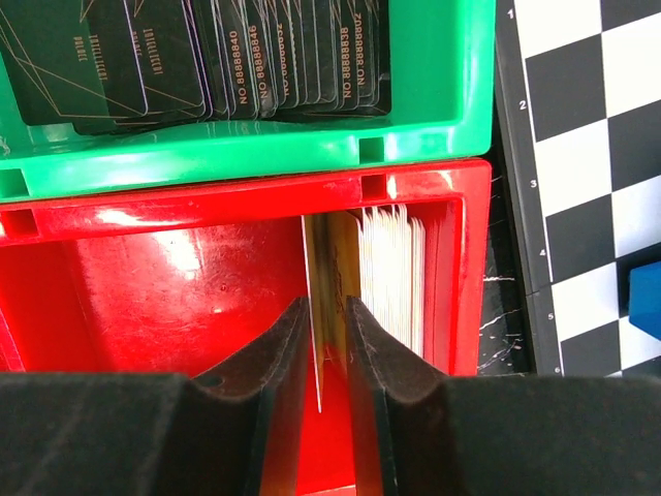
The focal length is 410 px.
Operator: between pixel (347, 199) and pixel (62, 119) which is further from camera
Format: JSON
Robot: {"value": "pixel (62, 119)"}
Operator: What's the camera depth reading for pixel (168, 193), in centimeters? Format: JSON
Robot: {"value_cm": 10.6}
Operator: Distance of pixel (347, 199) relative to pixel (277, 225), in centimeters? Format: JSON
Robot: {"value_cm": 7.9}
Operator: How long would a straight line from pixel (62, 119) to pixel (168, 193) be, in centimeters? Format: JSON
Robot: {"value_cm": 8.7}
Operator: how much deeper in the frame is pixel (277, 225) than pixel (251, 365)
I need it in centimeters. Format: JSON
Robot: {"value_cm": 10.5}
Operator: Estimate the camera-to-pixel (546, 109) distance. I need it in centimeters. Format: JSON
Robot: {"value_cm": 17.5}
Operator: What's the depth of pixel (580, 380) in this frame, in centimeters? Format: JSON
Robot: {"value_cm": 3.3}
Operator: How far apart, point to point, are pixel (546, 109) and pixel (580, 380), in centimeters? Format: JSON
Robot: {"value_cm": 17.6}
